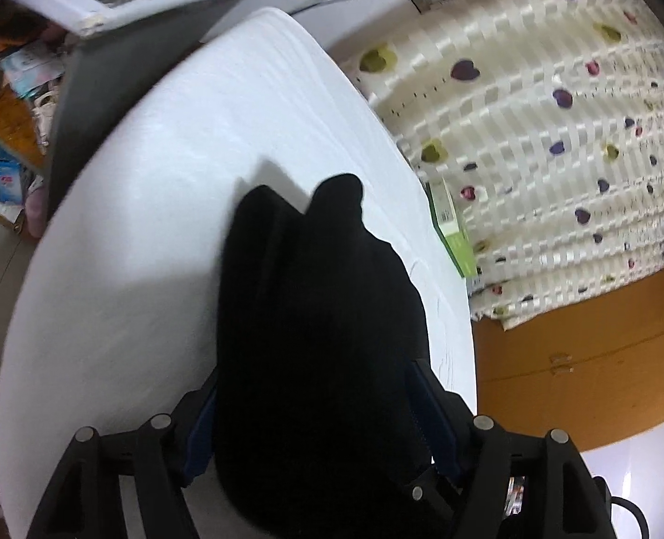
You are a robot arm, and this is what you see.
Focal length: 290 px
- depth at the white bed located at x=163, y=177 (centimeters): 10.7
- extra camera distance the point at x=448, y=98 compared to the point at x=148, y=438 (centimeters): 41.3
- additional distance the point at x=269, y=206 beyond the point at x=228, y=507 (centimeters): 5.4
